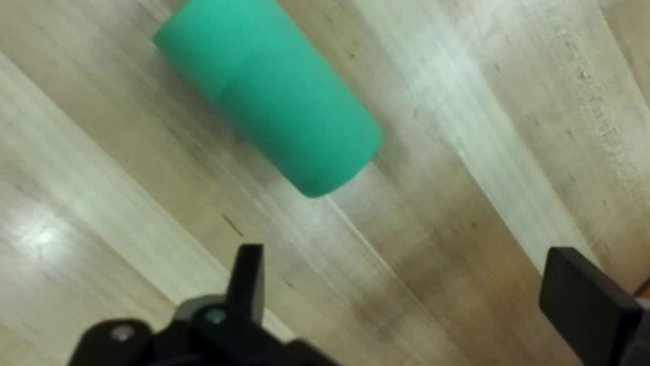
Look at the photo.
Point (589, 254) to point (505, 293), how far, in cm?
Around 4.5 centimeters.
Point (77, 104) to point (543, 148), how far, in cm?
Around 18.9 centimeters.
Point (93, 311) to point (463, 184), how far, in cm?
Around 16.6 centimeters.
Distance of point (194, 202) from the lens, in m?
Approximately 0.202 meters.
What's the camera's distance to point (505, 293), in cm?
Roughly 24.6 centimeters.
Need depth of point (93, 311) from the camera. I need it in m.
Close to 0.207 meters.
